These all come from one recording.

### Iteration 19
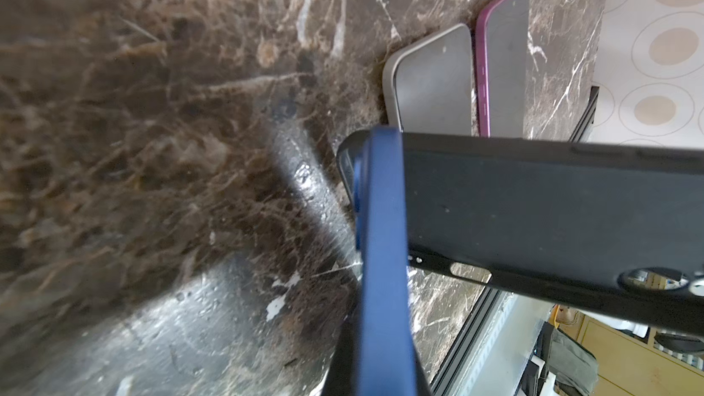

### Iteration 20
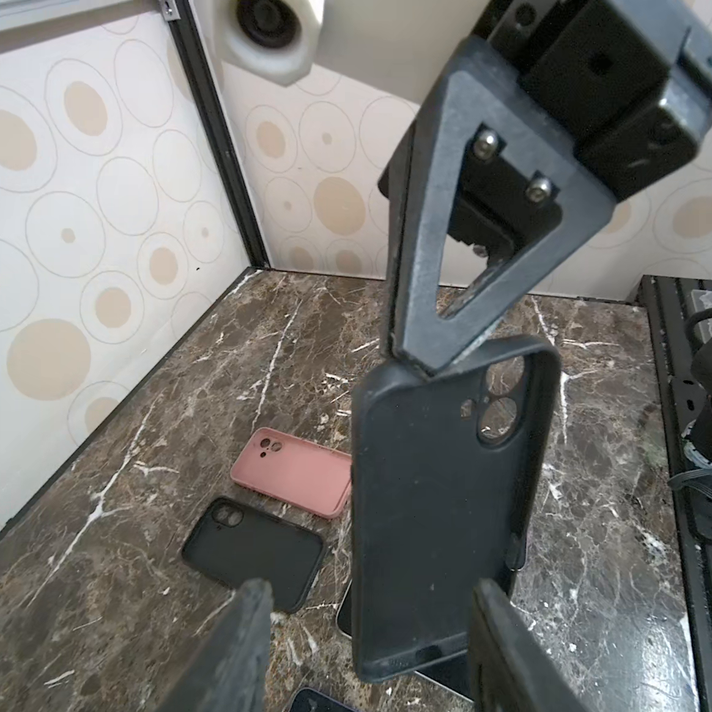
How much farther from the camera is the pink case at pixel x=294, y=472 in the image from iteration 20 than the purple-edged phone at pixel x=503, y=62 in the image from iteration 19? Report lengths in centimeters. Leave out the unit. 28
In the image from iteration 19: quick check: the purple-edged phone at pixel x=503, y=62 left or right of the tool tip right
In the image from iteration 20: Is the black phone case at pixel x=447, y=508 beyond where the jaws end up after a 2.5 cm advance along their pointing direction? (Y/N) Y.
